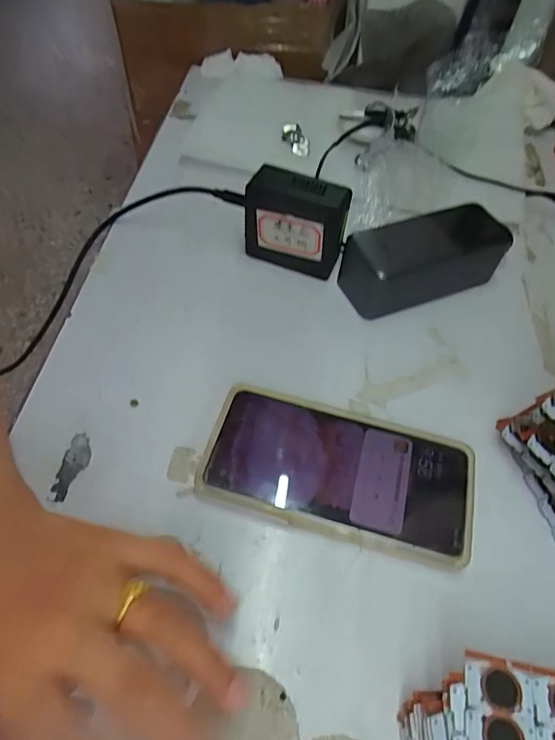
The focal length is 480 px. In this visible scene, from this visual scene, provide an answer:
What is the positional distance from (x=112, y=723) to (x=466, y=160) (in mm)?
592

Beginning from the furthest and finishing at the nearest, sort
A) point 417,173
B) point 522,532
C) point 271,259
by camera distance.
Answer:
1. point 417,173
2. point 271,259
3. point 522,532

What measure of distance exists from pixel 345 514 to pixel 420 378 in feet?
0.428

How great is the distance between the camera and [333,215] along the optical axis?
35.6cm

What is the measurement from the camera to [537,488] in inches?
12.42

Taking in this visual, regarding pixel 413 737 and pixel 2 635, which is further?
pixel 413 737

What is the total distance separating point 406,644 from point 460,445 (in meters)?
0.125

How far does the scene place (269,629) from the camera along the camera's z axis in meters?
0.260

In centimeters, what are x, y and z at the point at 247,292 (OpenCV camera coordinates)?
(-2.7, -6.9, 43.3)

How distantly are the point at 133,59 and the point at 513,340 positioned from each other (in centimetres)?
58.5

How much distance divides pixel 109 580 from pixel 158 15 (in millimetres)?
656

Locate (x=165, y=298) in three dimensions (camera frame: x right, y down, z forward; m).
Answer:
(-0.103, -0.065, 0.445)

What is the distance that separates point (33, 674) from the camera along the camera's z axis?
0.623ft

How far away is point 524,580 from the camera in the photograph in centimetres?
28.5

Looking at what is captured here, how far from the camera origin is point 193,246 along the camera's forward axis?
0.430m

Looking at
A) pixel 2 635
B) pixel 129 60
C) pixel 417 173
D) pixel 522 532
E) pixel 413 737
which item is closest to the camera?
pixel 2 635

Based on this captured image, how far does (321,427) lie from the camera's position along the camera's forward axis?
31.9cm

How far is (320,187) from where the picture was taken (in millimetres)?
376

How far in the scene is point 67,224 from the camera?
1.587 m

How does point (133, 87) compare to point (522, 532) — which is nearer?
point (522, 532)

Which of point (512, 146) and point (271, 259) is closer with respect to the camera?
point (271, 259)

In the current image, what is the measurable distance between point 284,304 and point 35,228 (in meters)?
1.450

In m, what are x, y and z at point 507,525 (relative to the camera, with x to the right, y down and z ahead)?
(0.141, 0.096, 0.298)
